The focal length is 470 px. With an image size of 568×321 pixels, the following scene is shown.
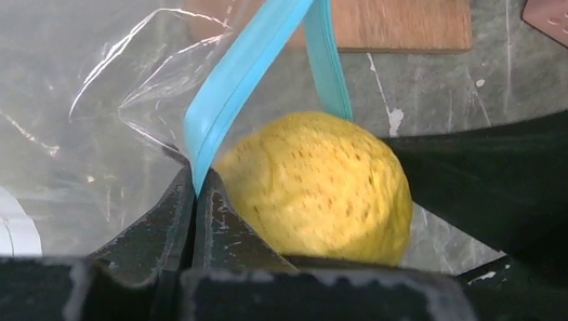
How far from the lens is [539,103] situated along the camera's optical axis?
15.98 inches

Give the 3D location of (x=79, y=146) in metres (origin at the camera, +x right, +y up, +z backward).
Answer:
(-0.137, 0.009, -0.298)

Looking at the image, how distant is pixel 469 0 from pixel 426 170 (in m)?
0.23

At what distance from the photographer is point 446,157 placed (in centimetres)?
19.2

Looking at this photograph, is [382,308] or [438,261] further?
[438,261]

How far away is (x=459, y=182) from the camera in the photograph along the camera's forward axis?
7.75 inches

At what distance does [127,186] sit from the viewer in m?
0.31

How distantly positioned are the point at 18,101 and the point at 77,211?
0.08 meters

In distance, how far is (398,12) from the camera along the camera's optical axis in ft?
1.17

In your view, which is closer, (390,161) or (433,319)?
(433,319)

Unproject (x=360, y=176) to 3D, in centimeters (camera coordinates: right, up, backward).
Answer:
(2.5, -0.5, -16.4)

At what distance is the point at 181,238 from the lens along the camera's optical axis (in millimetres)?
90

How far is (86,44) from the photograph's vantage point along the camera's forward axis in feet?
0.99

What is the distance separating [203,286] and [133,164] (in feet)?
0.94

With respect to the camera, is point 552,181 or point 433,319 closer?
point 433,319

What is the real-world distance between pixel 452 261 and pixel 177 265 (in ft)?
1.11

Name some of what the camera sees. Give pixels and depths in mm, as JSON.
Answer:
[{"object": "teal zipper strip", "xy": [251, 63], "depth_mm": 130}]

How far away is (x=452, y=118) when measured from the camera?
0.38m
